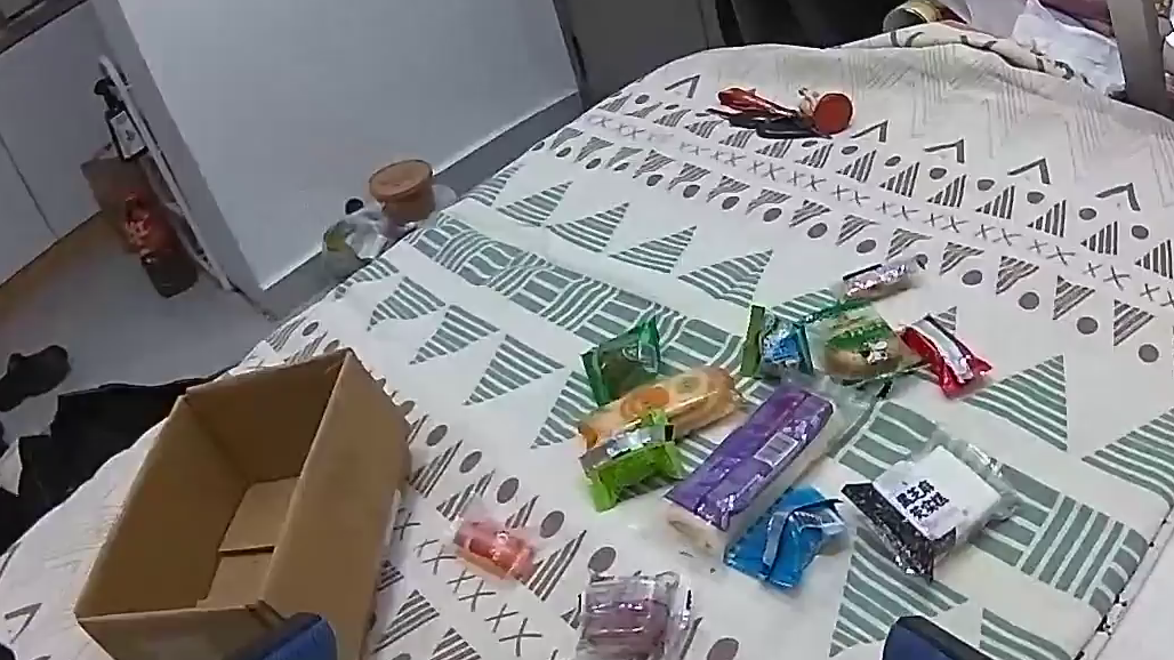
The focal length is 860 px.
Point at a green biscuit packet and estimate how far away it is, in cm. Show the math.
Position in the image: (624, 360)
Endpoints: (588, 382), (659, 344)
Span in pixels = √((659 - 588)² + (382 - 344)²) = 81 px
True span ≈ 5.5 cm
Distance from the camera = focal length · true span / span in pixels = 860 · 5.5 / 81 = 58.4 cm
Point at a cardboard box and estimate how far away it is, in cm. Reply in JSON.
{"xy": [255, 515], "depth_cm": 58.5}
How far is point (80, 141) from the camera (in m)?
2.242
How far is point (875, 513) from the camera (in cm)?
42.5
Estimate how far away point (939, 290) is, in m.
0.560
